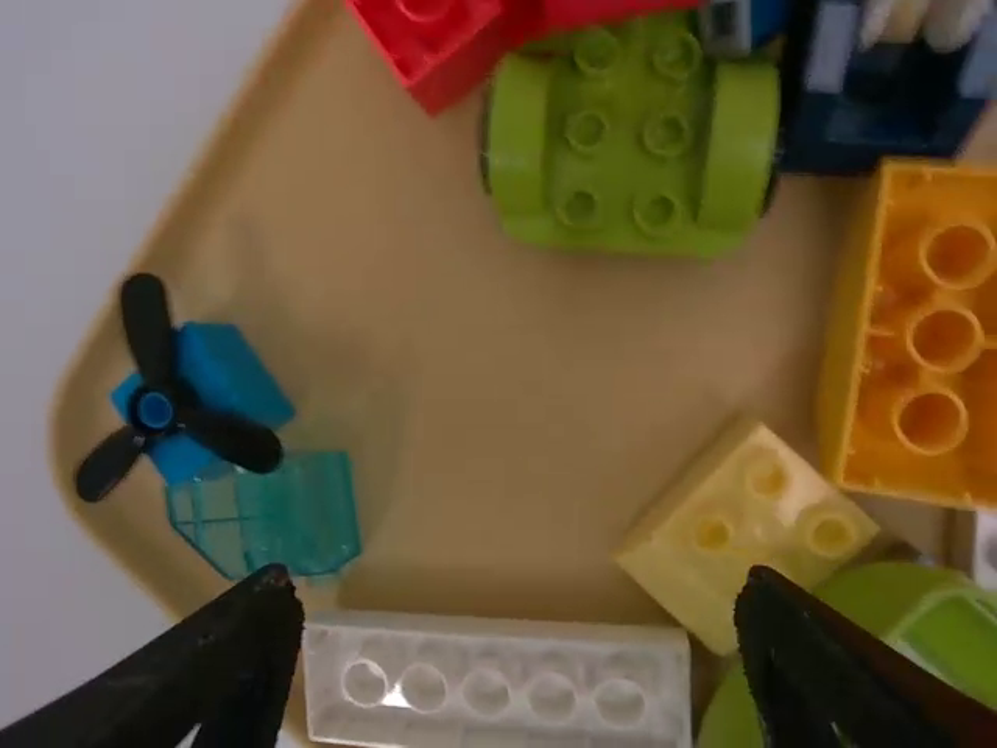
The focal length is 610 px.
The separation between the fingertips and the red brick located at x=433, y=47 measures 12.2 cm.
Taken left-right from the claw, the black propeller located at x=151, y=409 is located 9.0 cm left.
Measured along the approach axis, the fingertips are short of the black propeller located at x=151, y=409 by 6.2 cm.
